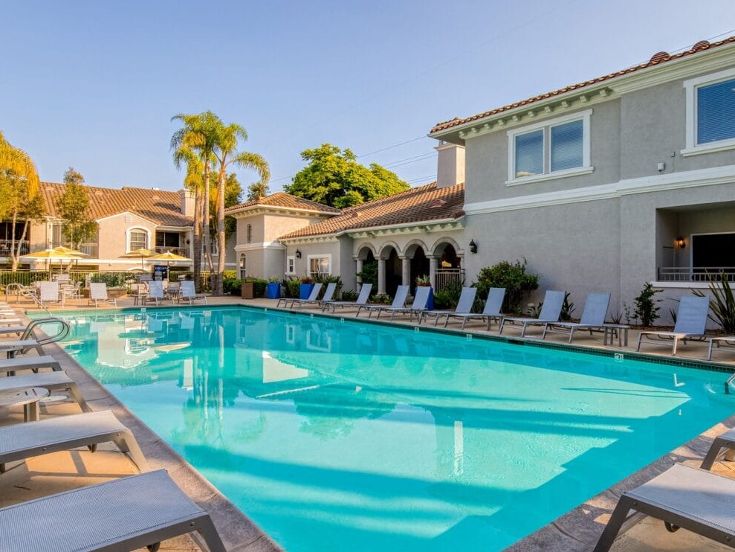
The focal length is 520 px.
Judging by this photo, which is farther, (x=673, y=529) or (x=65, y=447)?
(x=65, y=447)

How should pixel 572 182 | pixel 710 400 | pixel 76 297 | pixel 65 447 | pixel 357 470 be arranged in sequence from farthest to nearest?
1. pixel 76 297
2. pixel 572 182
3. pixel 710 400
4. pixel 357 470
5. pixel 65 447

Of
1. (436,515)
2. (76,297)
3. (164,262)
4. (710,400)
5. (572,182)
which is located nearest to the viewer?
(436,515)

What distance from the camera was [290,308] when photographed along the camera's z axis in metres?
20.7

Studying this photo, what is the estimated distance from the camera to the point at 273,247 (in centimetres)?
2868

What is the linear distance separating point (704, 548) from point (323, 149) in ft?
147

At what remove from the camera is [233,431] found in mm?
6151

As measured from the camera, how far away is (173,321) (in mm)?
18259

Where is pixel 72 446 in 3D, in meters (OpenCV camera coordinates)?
(-1.73, 1.02, 3.27)

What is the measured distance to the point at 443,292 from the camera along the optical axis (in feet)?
57.9

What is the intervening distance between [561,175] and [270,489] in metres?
12.8

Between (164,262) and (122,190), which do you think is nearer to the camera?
(164,262)

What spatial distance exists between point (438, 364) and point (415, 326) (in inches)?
173

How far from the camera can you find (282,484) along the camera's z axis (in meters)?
4.62

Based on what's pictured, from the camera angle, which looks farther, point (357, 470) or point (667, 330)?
point (667, 330)

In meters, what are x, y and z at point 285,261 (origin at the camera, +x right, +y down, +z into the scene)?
(-4.32, -0.74, 28.85)

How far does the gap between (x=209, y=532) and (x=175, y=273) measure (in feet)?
127

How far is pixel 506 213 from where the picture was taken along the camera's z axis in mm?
16301

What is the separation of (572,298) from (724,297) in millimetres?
4029

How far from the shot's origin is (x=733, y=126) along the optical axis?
36.6 ft

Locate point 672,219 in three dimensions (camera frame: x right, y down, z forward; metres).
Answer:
(7.95, -1.46, 12.99)

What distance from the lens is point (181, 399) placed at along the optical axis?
768 centimetres

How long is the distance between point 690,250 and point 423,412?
10.3 meters
